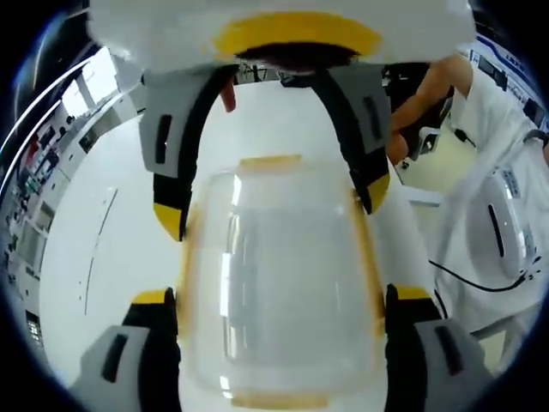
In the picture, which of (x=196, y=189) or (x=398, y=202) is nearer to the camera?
(x=398, y=202)

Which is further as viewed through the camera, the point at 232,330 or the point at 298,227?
the point at 298,227

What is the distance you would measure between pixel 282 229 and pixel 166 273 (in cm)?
16.4

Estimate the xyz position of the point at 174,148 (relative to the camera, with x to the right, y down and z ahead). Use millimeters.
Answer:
(-53, -29, 78)

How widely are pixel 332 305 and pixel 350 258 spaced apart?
5.6cm

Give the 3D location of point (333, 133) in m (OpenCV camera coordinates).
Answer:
(0.103, -0.136, 0.314)

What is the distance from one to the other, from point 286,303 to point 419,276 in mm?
166

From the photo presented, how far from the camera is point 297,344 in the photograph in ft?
0.466

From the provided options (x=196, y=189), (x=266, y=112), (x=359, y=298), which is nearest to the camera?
(x=359, y=298)

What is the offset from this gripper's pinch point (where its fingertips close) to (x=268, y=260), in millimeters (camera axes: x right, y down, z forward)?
(-10, 11, 72)

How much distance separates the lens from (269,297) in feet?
0.568

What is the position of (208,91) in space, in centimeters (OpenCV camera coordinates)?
(-3.1, -5.1, 6.5)

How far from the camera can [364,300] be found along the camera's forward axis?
160 mm

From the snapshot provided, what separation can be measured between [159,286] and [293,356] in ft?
0.604

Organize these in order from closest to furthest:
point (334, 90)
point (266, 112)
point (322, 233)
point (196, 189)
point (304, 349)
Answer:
1. point (334, 90)
2. point (304, 349)
3. point (322, 233)
4. point (196, 189)
5. point (266, 112)

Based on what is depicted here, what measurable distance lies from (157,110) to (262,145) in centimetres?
25.3

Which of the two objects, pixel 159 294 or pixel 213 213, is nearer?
pixel 159 294

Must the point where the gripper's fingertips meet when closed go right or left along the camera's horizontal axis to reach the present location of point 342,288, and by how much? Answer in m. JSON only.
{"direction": "right", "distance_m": 0.071}

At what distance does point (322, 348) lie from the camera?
0.137 metres

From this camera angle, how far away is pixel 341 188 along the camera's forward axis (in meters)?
0.242

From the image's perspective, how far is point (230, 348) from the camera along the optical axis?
0.141 m

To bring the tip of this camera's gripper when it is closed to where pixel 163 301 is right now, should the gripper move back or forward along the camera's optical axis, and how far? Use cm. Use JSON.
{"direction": "back", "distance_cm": 5.0}

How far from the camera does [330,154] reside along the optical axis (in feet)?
0.926

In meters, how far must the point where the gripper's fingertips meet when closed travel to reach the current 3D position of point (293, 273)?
0.068

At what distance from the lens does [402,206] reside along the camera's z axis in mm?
217

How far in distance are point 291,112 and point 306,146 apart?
0.125m

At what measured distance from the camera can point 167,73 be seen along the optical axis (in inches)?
1.96
